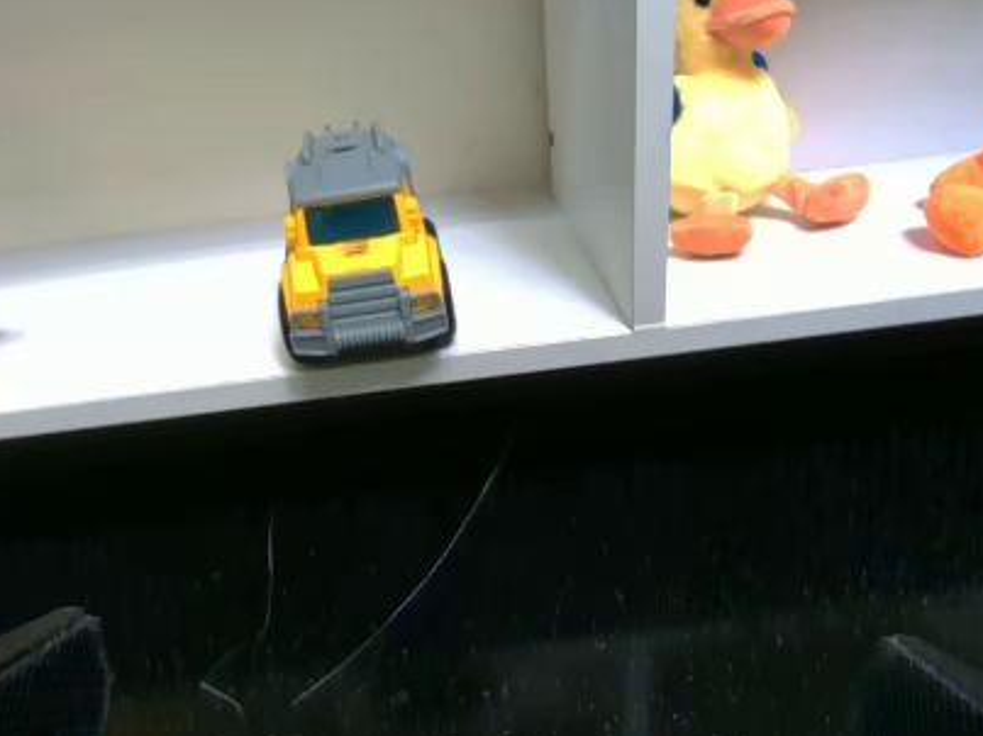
Query: Tell which is farther away: the yellow truck at (364,274) or the yellow duck plush at (732,135).
Result: the yellow duck plush
Query: Is the breadth of the yellow truck at (364,274) smaller than 10 cm? Answer yes or no.
Result: yes
